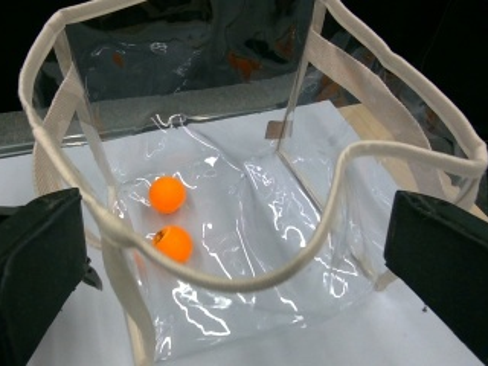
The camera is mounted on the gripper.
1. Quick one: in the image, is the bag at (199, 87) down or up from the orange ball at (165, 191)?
up
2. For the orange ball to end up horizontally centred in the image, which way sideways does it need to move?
right
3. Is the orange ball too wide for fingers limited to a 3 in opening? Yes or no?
no
